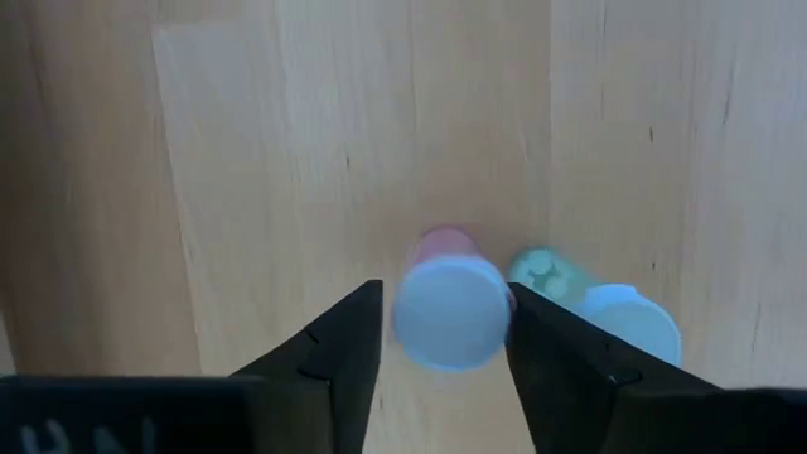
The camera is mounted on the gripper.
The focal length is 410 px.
**Question:** From the tips of the fingers, how far is it to the white cap at (452, 303)? Answer in inches. Answer in a sentence.
**Answer:** The gap is 0.8 inches.

